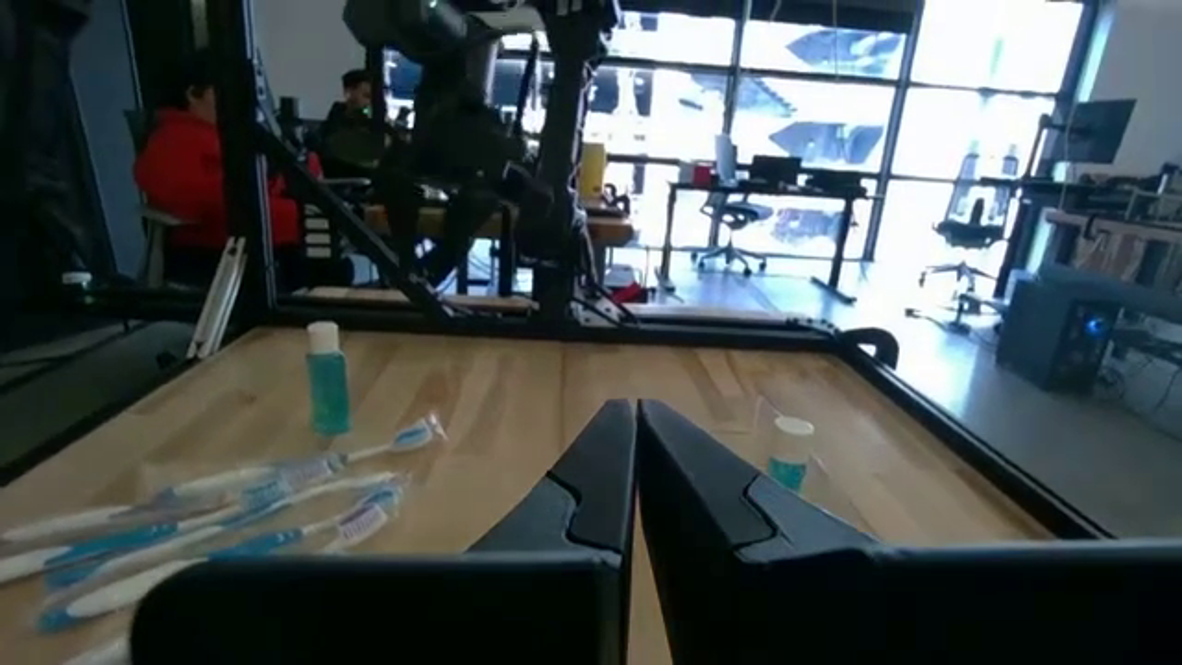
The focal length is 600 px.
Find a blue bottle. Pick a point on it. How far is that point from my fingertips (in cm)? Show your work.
Where the fingertips would meet: at (646, 428), depth ~ 10.9 cm
Blue bottle: at (325, 359), depth ~ 47.5 cm
Ahead = object depth - fingertip depth = 47.5 - 10.9 = 36.6 cm
Right of the fingertips ~ -21.9 cm
Down from the fingertips ~ 0.8 cm
Total distance = sqrt(ahead**2 + right**2 + down**2) = sqrt(36.6**2 + (-21.9)**2 + 0.8**2) = 42.7 cm
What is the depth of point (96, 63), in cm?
263.8
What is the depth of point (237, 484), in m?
0.41
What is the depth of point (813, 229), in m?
4.28
